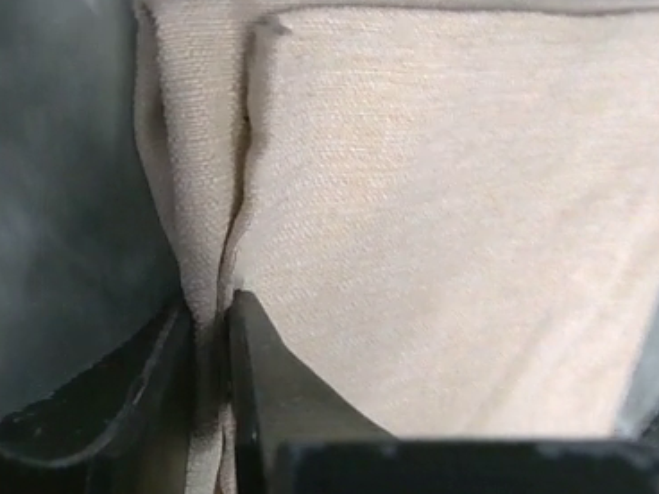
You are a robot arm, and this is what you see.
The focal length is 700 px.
Is the cloth at [475, 199] positioned to the left or right of the gripper in this frame? Format: JSON Answer: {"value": "right"}
Tell me how much farther the gripper must advance to line up with the cloth at [475, 199]. (in meters) Format: JSON Answer: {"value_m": 0.045}
